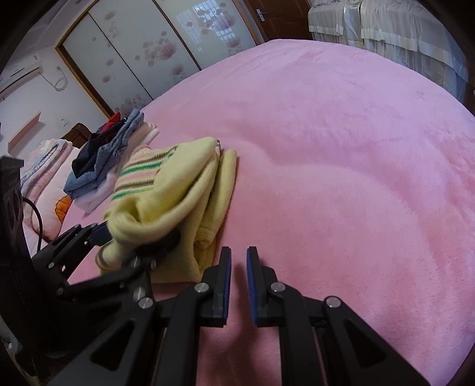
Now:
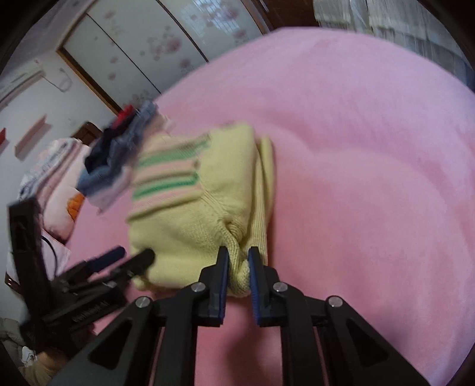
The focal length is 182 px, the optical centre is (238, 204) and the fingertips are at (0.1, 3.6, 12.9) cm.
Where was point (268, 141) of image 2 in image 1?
[232, 153]
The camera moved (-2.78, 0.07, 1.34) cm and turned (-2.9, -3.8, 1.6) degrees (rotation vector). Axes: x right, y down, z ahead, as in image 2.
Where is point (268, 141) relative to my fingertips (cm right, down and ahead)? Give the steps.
Same point in image 1: (232, 153)
Lens distortion: too large to triangulate
Depth by eye ≈ 19.4 cm
Right of the camera ≈ 3.4 cm
Down from the camera ≈ -7.0 cm
From the fingertips = (right, down, depth) - fingertips = (3.4, -7.0, 19.4) - (0.1, 3.6, 12.9) = (3.3, -10.6, 6.5) cm
Between the fingers? no
